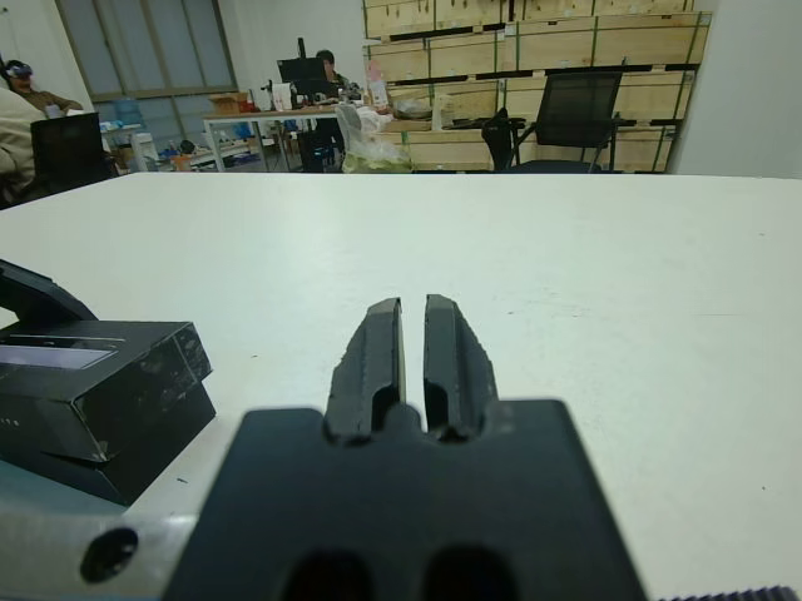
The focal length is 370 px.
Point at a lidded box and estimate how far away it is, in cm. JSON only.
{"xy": [107, 400], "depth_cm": 12.2}
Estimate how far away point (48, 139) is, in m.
1.644
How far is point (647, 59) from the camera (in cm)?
199.9
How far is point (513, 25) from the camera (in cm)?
215.4
